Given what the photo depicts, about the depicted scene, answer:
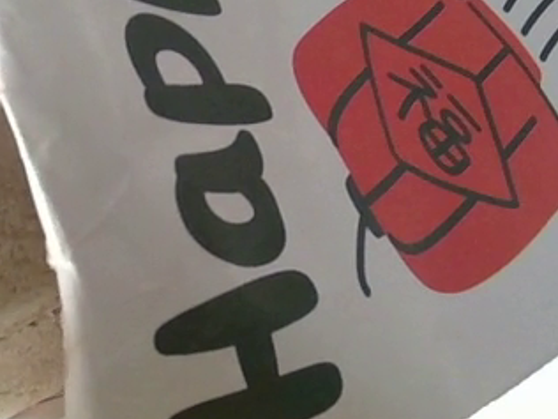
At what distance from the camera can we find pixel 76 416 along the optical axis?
63mm

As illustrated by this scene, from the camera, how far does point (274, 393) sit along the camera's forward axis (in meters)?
0.07

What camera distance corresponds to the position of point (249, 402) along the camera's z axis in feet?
0.23

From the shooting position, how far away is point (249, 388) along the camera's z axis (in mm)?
71

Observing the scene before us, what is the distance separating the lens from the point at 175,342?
68 mm
